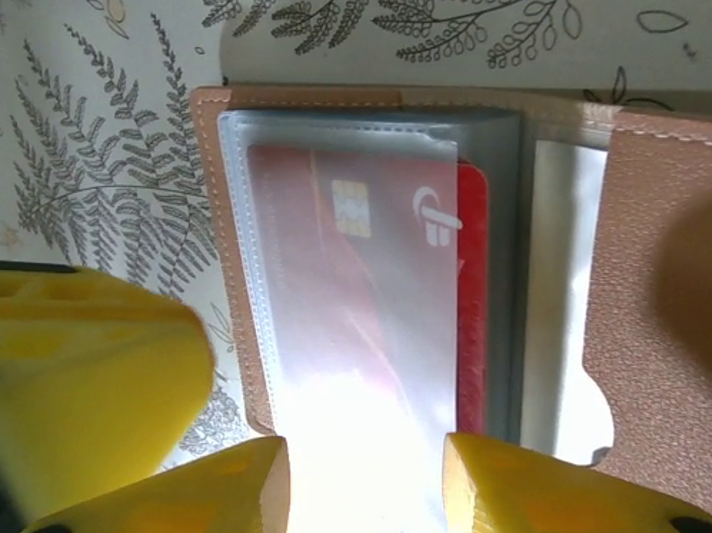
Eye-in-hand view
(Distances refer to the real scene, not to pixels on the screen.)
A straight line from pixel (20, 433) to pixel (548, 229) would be 0.089 meters long.
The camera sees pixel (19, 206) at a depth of 0.236 meters.
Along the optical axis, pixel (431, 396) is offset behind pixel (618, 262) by 0.023 meters.
